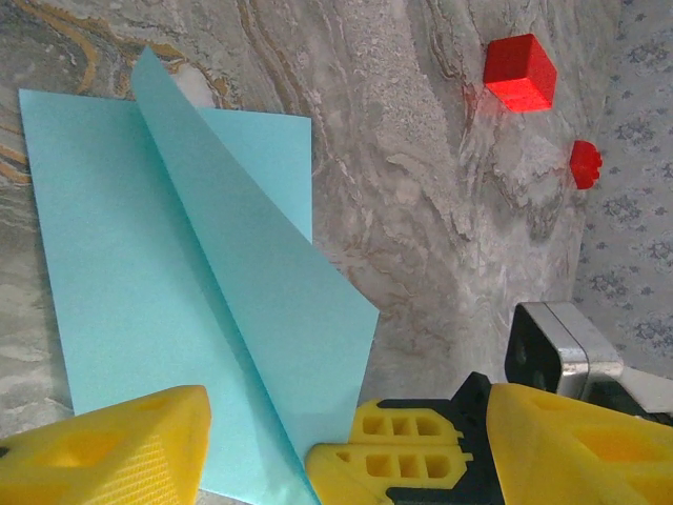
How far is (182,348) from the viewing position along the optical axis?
0.14 metres

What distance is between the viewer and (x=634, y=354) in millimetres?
564

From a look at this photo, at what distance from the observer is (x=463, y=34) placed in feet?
0.83

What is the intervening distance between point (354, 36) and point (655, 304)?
0.59 m

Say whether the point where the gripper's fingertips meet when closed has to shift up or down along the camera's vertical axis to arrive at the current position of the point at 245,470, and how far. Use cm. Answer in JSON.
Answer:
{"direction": "down", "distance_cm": 5.3}

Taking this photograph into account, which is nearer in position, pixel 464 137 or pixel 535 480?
pixel 535 480

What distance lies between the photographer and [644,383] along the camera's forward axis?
137 mm

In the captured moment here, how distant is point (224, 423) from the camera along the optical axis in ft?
0.51

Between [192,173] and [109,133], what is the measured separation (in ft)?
0.09

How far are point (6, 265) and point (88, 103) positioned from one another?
0.155ft

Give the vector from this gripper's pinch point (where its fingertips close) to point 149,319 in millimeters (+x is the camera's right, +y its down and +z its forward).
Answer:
(-63, -14, 39)

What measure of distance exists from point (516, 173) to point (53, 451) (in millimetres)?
362

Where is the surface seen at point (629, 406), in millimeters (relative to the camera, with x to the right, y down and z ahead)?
(93, 49, 132)

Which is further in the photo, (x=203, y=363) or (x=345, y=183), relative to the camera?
(x=345, y=183)

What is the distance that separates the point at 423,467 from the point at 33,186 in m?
0.16

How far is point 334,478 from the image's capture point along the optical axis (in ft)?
0.53

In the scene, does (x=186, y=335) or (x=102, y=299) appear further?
(x=186, y=335)

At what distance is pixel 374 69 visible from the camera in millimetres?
198

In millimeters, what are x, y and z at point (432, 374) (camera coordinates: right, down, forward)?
(63, 84, 286)

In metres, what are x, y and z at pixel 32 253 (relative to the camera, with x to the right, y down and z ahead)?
(-0.081, 0.000, 0.106)

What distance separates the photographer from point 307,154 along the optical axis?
173 mm

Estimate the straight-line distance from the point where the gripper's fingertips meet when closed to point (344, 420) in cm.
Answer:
7.6

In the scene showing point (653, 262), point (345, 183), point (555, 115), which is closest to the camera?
point (345, 183)

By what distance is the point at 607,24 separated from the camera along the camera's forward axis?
1.687ft

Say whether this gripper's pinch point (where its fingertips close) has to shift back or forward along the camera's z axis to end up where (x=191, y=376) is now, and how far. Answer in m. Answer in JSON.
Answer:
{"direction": "forward", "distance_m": 0.053}

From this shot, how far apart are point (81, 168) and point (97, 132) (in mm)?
11

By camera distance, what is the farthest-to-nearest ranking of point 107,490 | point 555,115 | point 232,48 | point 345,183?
point 555,115 → point 345,183 → point 232,48 → point 107,490
